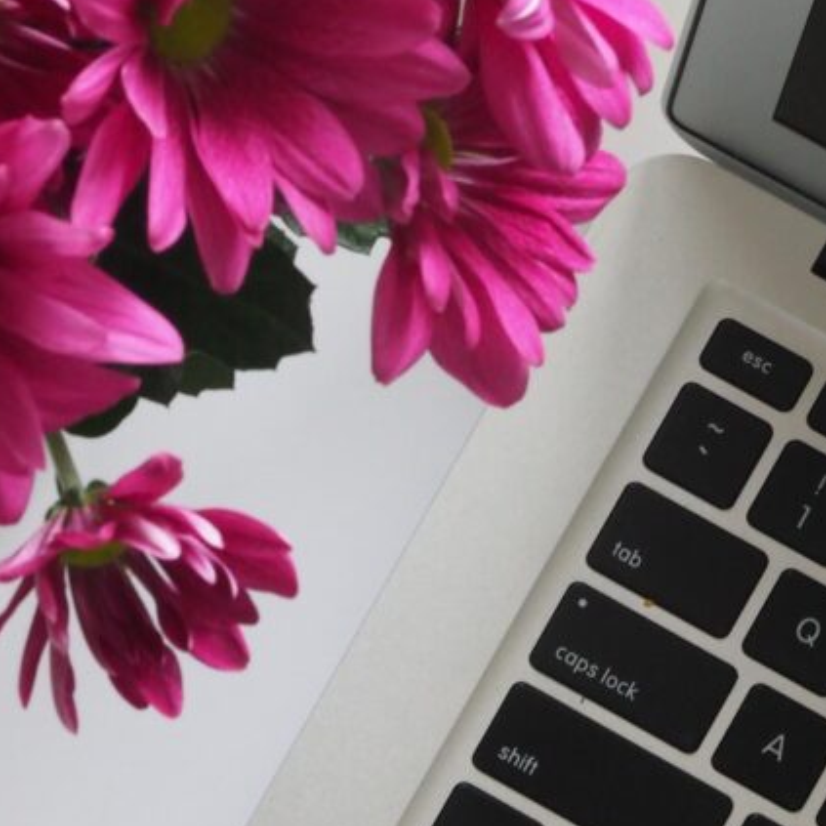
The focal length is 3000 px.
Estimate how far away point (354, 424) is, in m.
0.525
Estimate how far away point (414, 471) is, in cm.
52.7
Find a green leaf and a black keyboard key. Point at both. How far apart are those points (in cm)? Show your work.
Green leaf: at (213, 313), depth: about 37.5 cm
Black keyboard key: at (602, 784), depth: about 48.4 cm
Offset in the image plane: about 9.4 cm
Depth offset = 48.4 - 37.5 = 10.9 cm
Straight-line distance = sqrt(offset in the image plane^2 + depth offset^2) = sqrt(9.4^2 + 10.9^2) = 14.4 cm
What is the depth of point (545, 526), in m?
0.492
